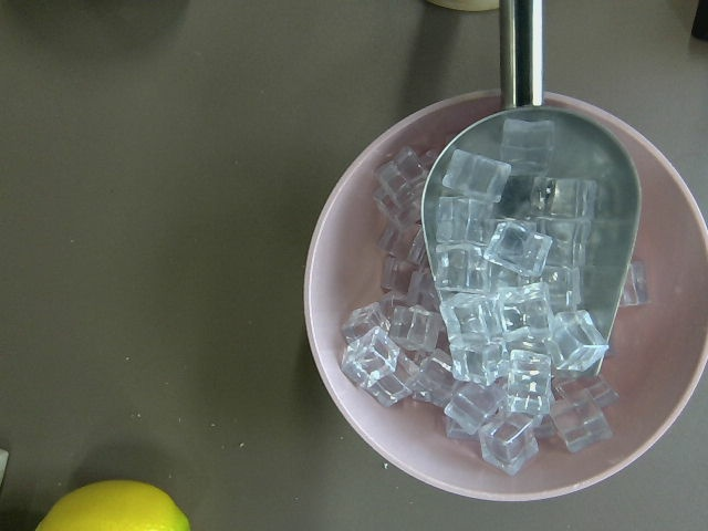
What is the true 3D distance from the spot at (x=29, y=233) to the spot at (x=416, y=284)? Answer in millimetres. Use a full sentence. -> From the spot at (x=29, y=233) to the spot at (x=416, y=284) it is 272 millimetres.
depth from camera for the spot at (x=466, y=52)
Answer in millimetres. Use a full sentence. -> From the lens, the spot at (x=466, y=52) is about 351 millimetres away.
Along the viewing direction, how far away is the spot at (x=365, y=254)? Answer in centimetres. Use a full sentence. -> The spot at (x=365, y=254) has a depth from the camera of 32.7 centimetres.
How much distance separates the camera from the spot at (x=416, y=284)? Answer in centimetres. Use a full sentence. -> The camera sees the spot at (x=416, y=284) at a depth of 31.3 centimetres.
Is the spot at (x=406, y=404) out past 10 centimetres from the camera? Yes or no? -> yes
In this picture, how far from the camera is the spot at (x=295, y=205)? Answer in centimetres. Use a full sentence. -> The depth of the spot at (x=295, y=205) is 35.5 centimetres.
